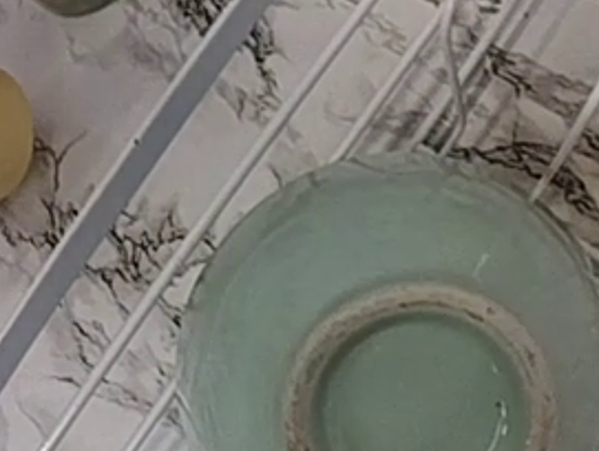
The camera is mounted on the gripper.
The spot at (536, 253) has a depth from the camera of 16.1 cm.
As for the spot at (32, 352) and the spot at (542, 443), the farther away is the spot at (32, 352).
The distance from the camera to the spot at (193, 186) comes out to 28.9 cm.
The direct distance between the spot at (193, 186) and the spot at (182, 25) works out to 7.5 cm.
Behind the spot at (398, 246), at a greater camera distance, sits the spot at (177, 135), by 14.5 cm.
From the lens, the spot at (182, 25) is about 31.5 cm away.
